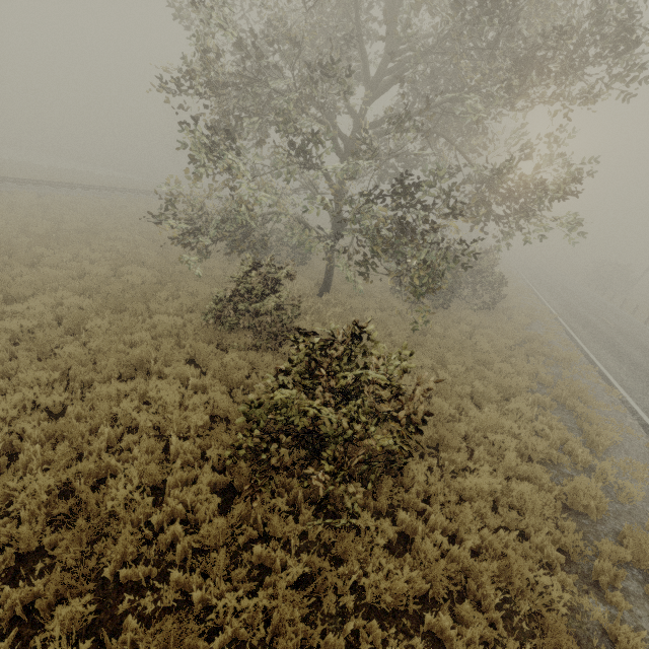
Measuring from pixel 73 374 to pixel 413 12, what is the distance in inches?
534

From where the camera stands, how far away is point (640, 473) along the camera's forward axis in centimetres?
815

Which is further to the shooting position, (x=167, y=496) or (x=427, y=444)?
(x=427, y=444)

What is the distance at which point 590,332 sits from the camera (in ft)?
63.2

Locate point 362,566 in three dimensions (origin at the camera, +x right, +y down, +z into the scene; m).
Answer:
(0.56, 3.58, 4.81)

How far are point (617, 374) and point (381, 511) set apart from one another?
1387 cm

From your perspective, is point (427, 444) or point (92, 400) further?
point (427, 444)

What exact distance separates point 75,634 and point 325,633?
2.84m

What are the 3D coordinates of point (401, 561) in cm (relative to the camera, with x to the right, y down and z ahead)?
(118, 365, 500)

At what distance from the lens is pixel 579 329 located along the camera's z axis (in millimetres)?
19484

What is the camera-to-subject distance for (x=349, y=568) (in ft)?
15.4

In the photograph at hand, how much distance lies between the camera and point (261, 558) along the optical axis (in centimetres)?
468

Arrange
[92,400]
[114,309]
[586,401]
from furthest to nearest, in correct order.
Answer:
[586,401] → [114,309] → [92,400]

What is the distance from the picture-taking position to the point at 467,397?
945 cm

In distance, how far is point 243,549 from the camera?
15.9 feet

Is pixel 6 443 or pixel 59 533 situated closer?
pixel 59 533

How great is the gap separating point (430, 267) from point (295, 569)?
24.7 ft

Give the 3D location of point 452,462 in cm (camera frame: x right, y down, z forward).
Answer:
(287, 310, 726)

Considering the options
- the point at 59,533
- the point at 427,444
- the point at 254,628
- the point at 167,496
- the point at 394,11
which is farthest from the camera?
the point at 394,11

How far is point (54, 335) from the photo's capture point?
8047mm

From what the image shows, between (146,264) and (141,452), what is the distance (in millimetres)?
11320

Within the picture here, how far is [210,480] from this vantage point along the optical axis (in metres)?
5.38

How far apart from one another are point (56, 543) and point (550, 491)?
8887mm
